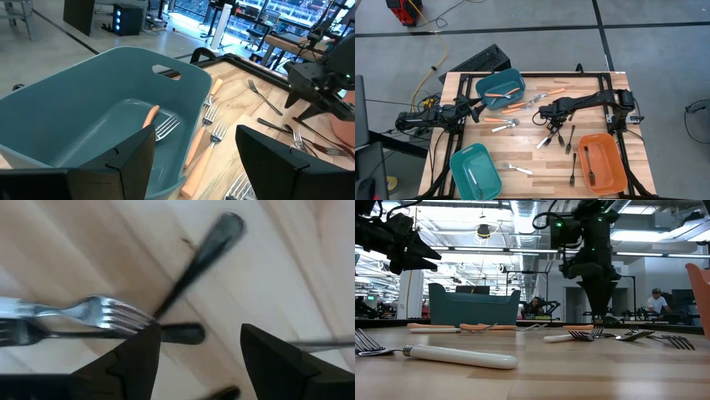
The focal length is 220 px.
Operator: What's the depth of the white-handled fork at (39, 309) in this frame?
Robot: 14.2 cm
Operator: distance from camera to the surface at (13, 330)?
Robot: 14.4 cm
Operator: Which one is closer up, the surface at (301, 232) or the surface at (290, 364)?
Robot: the surface at (290, 364)
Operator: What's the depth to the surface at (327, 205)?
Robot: 14.3 cm
